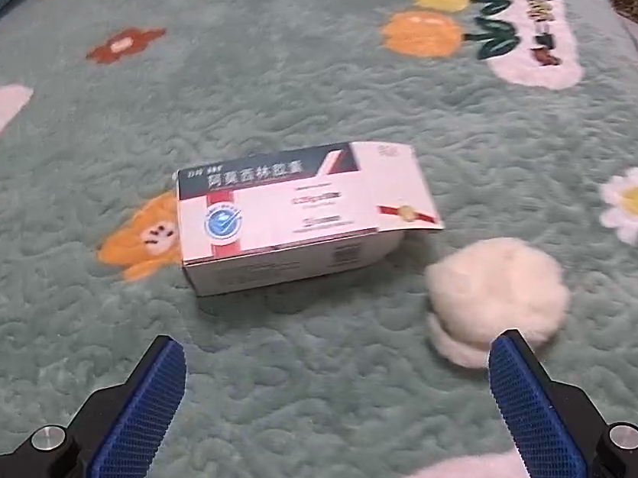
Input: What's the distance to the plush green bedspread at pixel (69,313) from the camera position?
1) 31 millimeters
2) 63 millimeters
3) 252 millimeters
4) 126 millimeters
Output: 3) 252 millimeters
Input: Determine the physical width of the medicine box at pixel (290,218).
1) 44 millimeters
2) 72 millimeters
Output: 2) 72 millimeters
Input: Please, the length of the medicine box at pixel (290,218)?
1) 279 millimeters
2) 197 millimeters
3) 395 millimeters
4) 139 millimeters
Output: 4) 139 millimeters
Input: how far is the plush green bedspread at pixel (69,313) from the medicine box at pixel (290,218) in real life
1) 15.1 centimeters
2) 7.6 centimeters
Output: 1) 15.1 centimeters
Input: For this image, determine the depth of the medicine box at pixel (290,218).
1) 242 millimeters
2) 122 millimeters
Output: 1) 242 millimeters
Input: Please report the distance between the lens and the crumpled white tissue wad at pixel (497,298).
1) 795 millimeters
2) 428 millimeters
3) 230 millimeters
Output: 3) 230 millimeters
